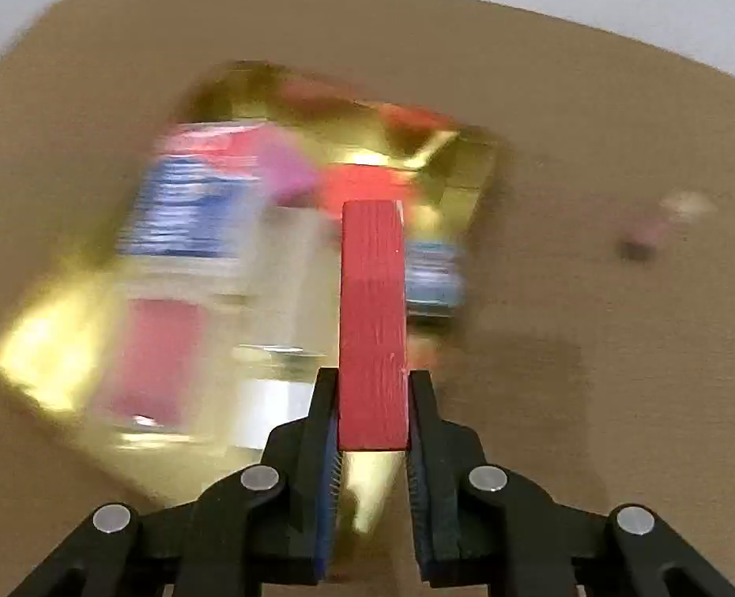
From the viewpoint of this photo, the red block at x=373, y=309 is 10.7cm away.
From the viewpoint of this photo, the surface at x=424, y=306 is 20.6cm away.
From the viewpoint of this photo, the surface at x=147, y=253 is 19.0cm away.
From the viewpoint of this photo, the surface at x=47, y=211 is 24.4cm away.
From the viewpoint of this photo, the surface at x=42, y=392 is 19.0cm away.
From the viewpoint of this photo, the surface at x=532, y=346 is 22.9cm away.
